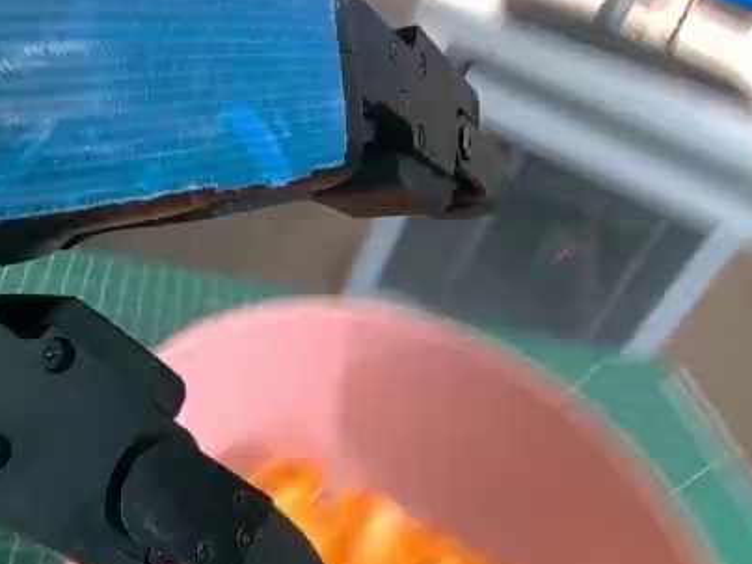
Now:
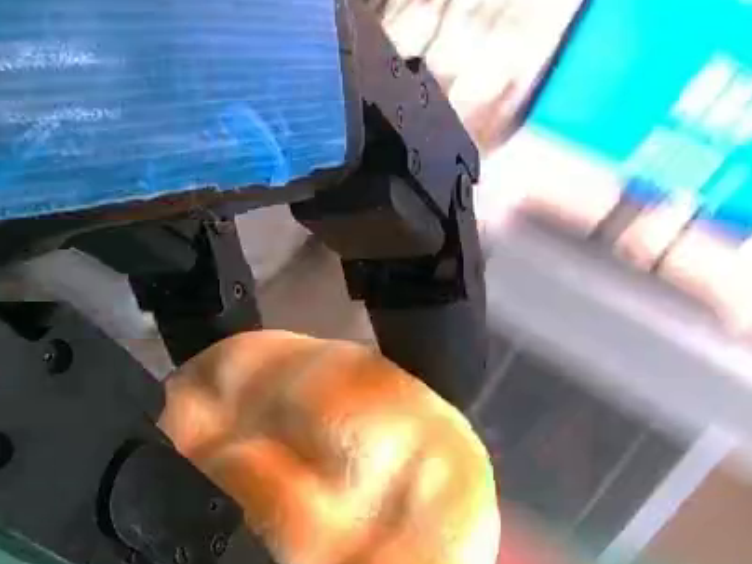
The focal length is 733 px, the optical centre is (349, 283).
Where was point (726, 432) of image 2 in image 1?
[745, 221]
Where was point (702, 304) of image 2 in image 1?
[720, 80]
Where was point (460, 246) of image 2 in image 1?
moved
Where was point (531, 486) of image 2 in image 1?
[545, 299]
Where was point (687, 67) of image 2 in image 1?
out of view
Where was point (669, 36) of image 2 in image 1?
out of view
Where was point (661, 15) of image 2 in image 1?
out of view
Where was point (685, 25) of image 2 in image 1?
out of view
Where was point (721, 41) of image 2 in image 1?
out of view
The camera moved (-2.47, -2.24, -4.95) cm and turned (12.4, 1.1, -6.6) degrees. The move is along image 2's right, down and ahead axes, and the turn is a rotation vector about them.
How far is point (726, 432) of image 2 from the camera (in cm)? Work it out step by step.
Same point in image 1: (745, 221)
Lens distortion: small
With the camera's turn undone = (745, 221) rotated by (-12.4, -1.1, 6.6) degrees = (727, 425)
Parallax in y = 425 - 432 = -7 px, too small to triangulate
Estimated depth ≈ 105.9 cm
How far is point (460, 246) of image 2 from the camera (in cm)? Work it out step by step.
Same point in image 1: it moved, so can't triangulate
Estimated depth ≈ 14.2 cm
